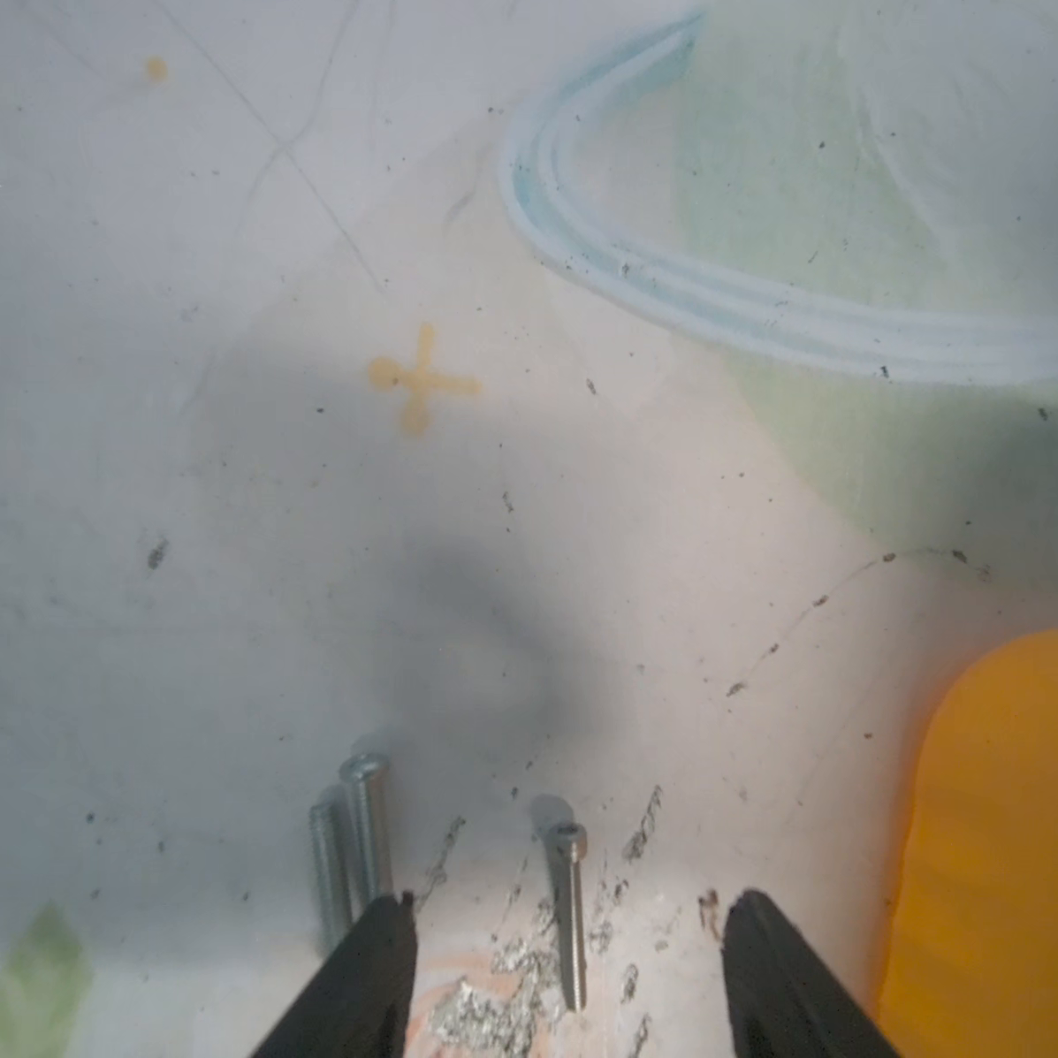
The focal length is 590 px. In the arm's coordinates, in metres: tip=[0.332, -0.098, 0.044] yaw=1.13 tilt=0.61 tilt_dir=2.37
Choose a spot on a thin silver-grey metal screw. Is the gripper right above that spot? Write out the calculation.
Thin silver-grey metal screw: pixel (366, 768)
Going straight down, the gripper lands at: (533, 831)
Offset right in the picture ≈ -0.035 m
Offset up in the picture ≈ 0.015 m
Picture right, in the arm's axes = (cos(yaw), sin(yaw)) = (cos(1.13), sin(1.13)) = (0.427, 0.904)
Picture up, in the arm's axes = (-sin(yaw), cos(yaw)) = (-0.904, 0.427)
Move = offset right · picture right + offset up · picture up = -0.035 · (0.427, 0.904) + 0.015 · (-0.904, 0.427) = (-0.029, -0.025) m
Goal = tip + move = (0.332, -0.098) + (-0.029, -0.025) = (0.303, -0.123) m
Distance to move = √((-0.029)² + (-0.025)²) = 0.038 m
Lined up (within 0.02 m)? 0.038 ≥ 0.02, so no
